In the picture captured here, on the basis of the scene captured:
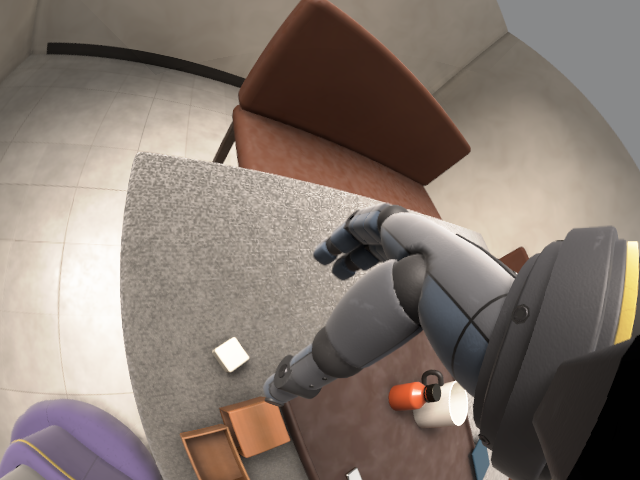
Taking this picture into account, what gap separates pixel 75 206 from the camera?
0.698m

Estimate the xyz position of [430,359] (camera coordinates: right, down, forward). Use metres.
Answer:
(0.275, 0.297, 0.513)

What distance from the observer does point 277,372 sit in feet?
0.336

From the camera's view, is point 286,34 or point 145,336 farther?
point 286,34

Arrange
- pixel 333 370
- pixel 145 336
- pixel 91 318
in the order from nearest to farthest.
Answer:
pixel 333 370, pixel 145 336, pixel 91 318

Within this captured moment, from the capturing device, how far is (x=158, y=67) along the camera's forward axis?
1.427m

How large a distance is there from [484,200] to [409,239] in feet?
9.434

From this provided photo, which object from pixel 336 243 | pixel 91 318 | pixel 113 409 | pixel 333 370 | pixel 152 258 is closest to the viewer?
pixel 333 370

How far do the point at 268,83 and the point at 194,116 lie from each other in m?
0.964

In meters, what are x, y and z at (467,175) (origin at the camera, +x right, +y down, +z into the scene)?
(1.721, -0.753, 2.422)

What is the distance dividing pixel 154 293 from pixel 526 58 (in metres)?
3.818

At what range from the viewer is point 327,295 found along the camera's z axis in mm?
432

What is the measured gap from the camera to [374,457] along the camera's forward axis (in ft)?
0.949

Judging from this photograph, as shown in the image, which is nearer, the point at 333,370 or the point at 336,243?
the point at 333,370

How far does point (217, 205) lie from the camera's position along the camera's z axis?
37.8 centimetres

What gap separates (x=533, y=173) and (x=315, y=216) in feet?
8.842

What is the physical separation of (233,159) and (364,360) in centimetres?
162.9

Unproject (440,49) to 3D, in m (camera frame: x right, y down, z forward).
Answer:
(1.425, -2.253, 2.014)

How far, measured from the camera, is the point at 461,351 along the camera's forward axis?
46mm

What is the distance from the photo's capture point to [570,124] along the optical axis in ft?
4.553

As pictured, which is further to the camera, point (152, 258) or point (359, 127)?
point (359, 127)

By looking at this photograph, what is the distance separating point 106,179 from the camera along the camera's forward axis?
85.4cm

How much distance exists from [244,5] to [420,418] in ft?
8.373
